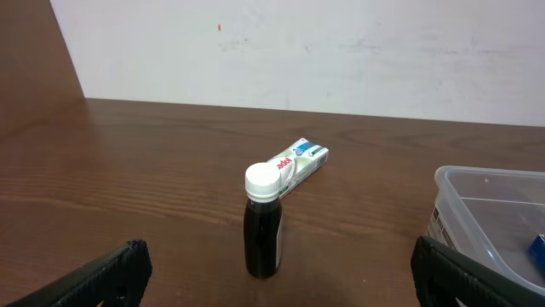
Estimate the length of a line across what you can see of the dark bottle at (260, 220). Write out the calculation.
Real span ≈ 3.4 cm
Edges: (243, 220), (281, 220)
Span in the image = 281 - 243 = 38 px
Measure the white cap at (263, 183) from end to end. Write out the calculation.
Real span ≈ 3.3 cm
Edges: (263, 163), (263, 202)
Span in the image = 202 - 163 = 39 px
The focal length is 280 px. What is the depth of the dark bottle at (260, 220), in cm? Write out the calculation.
Depth = focal length * real span / span in the image = 280 * 3.4 / 38 = 25.1 cm
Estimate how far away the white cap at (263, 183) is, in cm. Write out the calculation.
Depth = focal length * real span / span in the image = 280 * 3.3 / 39 = 23.7 cm
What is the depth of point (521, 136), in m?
0.530
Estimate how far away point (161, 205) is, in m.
0.356
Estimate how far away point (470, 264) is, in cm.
7.1
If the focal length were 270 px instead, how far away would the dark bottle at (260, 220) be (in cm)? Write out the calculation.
Depth = focal length * real span / span in the image = 270 * 3.4 / 38 = 24.2 cm
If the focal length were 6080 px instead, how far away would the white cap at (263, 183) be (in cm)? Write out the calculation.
Depth = focal length * real span / span in the image = 6080 * 3.3 / 39 = 514.5 cm
